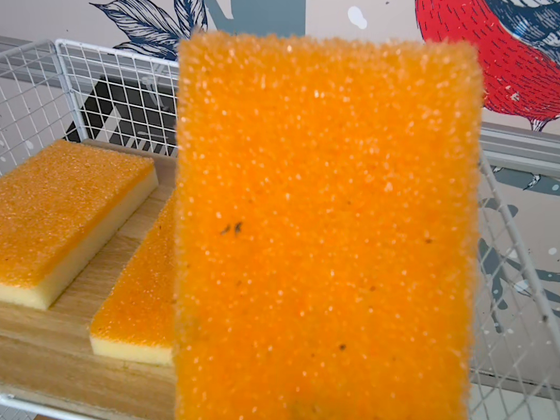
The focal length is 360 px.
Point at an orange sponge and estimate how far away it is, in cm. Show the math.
Location: (328, 135)
Opposite edges: (177, 304), (473, 313)
Size in the image = sqrt((473 - 177)^2 + (313 - 304)^2) = 296 px
True size ≈ 6.3 cm
Distance = focal length * true size / size in the image = 360 * 6.3 / 296 = 7.7 cm
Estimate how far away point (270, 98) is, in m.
0.076
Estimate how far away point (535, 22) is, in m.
0.363
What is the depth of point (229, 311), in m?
0.077
